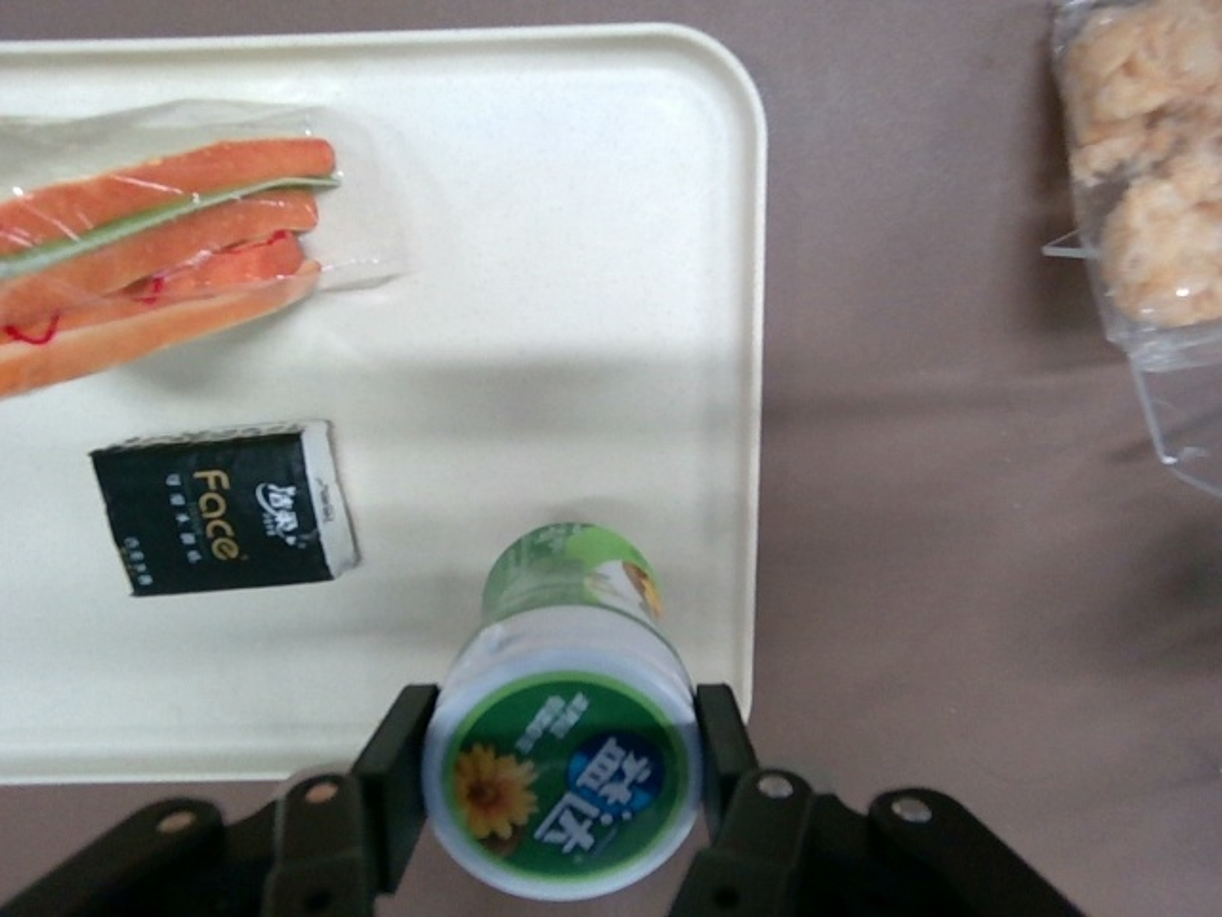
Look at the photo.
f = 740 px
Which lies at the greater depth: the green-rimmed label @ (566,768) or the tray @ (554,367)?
tray
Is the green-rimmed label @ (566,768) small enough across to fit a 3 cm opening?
No
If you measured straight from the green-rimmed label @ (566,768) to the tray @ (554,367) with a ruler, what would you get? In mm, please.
152
